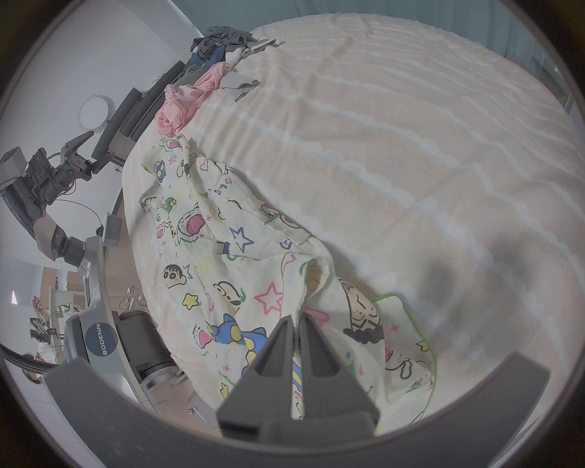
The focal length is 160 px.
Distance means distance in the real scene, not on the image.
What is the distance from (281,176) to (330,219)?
0.082m

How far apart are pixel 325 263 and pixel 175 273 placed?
211 mm

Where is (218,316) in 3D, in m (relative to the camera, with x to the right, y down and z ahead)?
(-0.074, 0.082, 0.139)

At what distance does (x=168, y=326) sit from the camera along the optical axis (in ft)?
0.672

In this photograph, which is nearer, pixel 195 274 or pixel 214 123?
pixel 195 274

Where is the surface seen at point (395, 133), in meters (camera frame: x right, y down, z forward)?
(0.121, -0.119, 0.146)

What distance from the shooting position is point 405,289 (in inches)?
4.53

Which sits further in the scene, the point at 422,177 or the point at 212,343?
the point at 212,343

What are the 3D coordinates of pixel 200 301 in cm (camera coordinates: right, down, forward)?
(-11.3, 8.2, 16.9)

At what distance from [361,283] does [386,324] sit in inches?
1.60

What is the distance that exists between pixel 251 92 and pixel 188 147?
17.8 cm

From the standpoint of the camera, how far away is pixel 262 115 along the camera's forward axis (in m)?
0.223

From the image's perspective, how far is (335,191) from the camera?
0.159 m

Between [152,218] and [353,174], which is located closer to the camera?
[353,174]

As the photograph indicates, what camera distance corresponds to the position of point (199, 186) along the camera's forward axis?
0.198 metres

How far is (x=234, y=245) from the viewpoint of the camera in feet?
0.497

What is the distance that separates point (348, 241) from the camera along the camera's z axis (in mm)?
143

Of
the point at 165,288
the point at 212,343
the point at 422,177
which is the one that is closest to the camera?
the point at 422,177

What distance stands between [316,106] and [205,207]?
213 mm

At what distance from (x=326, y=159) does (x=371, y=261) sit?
0.398 feet

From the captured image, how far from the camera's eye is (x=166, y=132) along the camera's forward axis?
35.8 centimetres

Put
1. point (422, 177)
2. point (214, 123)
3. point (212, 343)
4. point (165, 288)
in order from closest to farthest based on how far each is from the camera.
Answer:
1. point (422, 177)
2. point (212, 343)
3. point (165, 288)
4. point (214, 123)

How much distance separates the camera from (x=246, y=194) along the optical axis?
0.593ft
